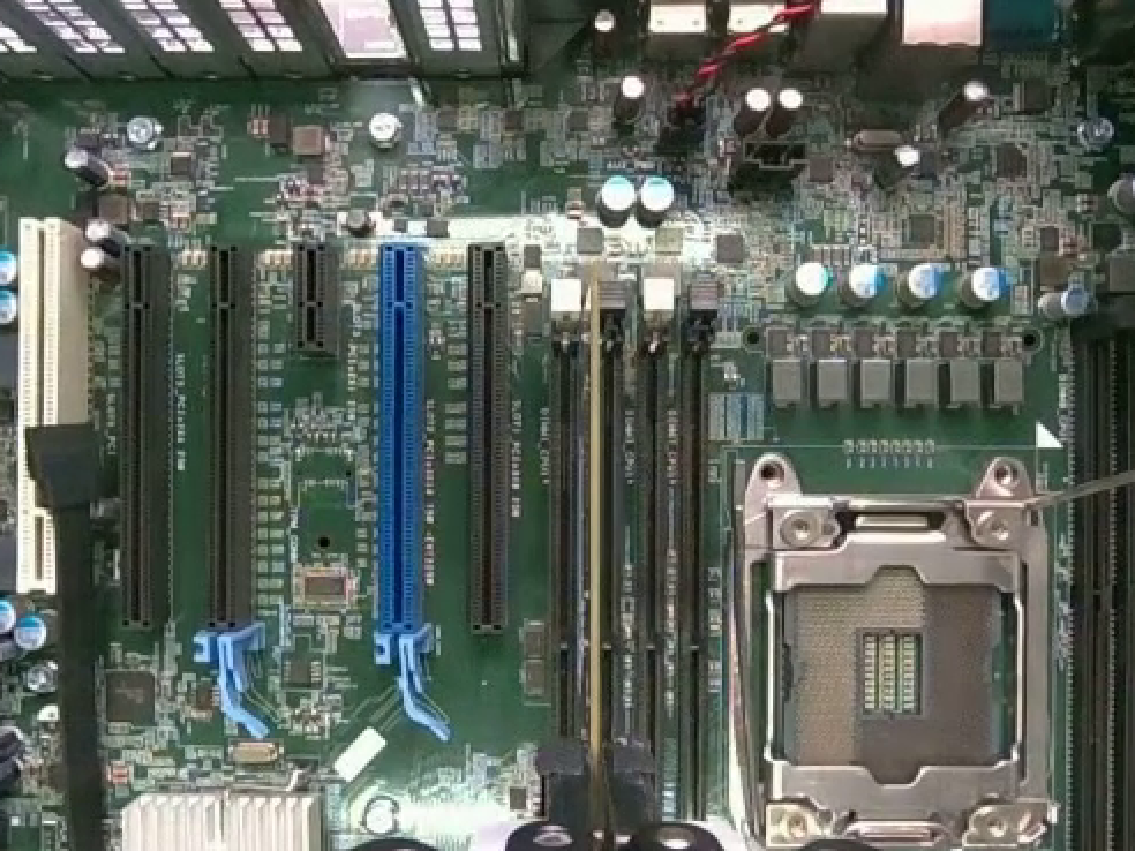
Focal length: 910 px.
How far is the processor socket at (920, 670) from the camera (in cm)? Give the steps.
Physical span ≈ 7.6 cm
Edges: (730, 666), (1048, 673)
Span in pixels = √((1048 − 730)² + (673 − 666)²) = 318 px
Distance = focal length × physical span / span in pixels = 910 × 7.6 / 318 = 21.7 cm
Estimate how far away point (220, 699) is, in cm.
21.9
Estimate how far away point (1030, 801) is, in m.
0.21
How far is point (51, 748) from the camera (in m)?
0.22
